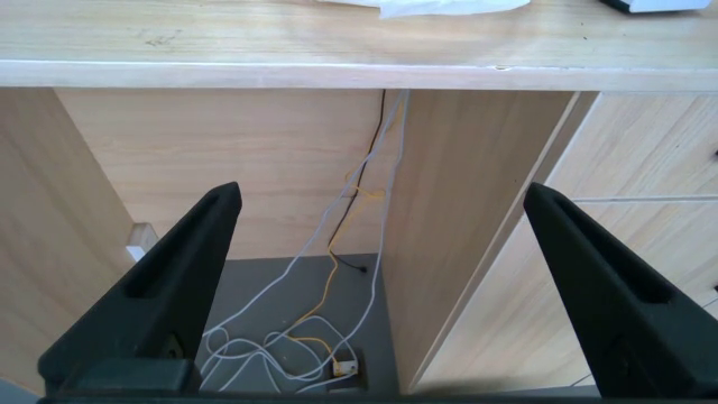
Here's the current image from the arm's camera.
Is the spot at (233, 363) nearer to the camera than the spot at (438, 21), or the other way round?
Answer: Between the spot at (438, 21) and the spot at (233, 363), the one that comes first in depth is the spot at (438, 21).
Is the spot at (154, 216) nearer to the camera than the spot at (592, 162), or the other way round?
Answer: Between the spot at (592, 162) and the spot at (154, 216), the one that comes first in depth is the spot at (592, 162).
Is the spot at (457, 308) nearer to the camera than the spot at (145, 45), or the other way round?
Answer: Between the spot at (145, 45) and the spot at (457, 308), the one that comes first in depth is the spot at (145, 45).
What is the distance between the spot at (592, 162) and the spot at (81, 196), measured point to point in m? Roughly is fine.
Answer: The vector from the spot at (592, 162) to the spot at (81, 196) has a length of 0.97m.
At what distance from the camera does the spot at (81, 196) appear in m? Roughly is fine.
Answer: The camera depth at the spot at (81, 196) is 0.83m.
